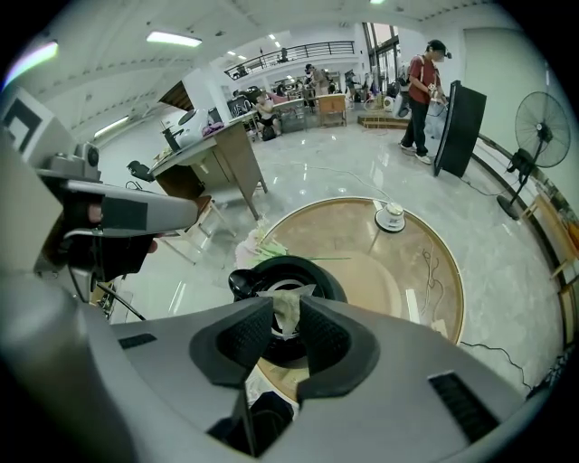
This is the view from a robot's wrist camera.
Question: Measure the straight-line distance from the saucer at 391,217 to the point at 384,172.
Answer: Approximately 50.8in.

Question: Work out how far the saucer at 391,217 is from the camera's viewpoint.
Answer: 12.2in.

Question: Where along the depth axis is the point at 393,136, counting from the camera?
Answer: Close to 71.8in.

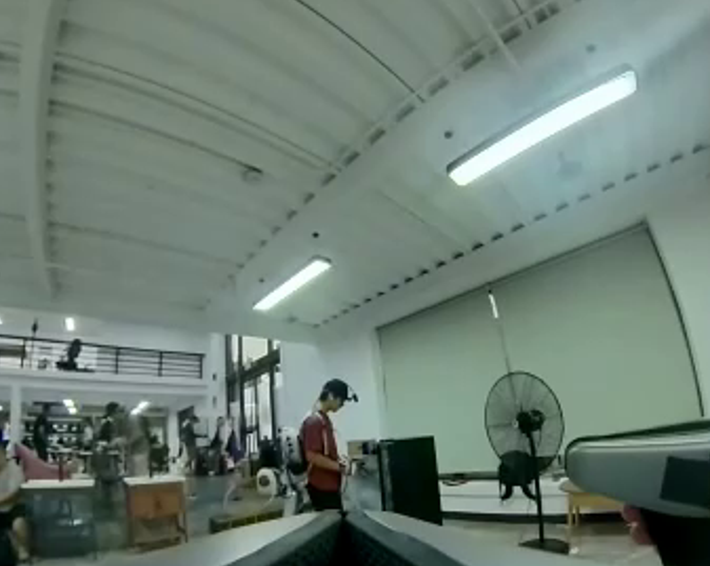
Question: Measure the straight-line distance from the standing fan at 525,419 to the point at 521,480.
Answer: Approximately 35.3in.

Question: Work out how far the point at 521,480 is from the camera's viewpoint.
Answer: 94.8in.

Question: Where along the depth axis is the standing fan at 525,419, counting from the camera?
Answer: Close to 82.6in.

